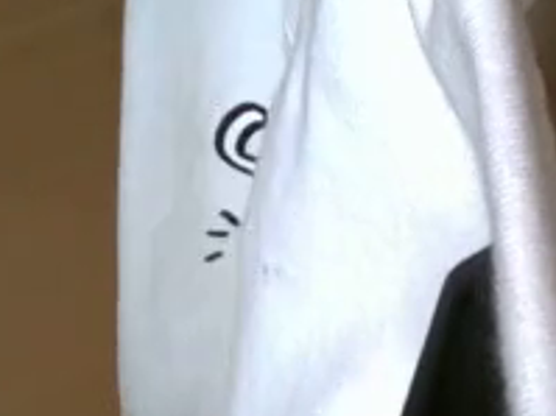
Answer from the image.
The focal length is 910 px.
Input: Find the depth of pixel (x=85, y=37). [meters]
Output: 1.599 m.
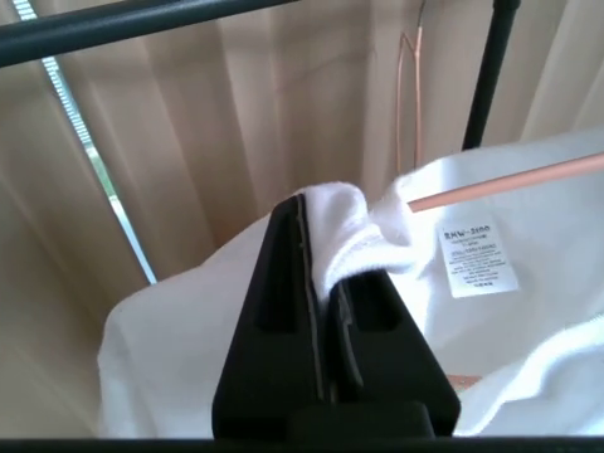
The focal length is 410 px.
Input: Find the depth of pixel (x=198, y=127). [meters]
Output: 0.542 m.
